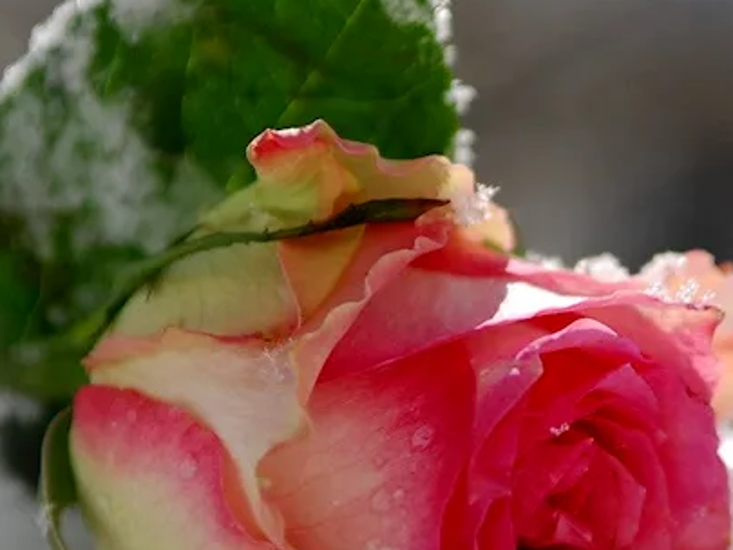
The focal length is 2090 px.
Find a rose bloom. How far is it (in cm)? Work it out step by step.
Position in the image: (406, 433)
Opposite edges: (75, 427), (715, 438)
Apparent span = sqrt((715 - 75)**2 + (438 - 427)**2) = 640 px
True span ~ 5.5 cm
Depth = focal length * true span / apparent span = 2090 * 5.5 / 640 = 18.0 cm
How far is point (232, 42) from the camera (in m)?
0.201
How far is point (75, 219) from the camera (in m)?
0.208
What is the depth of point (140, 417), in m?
0.185
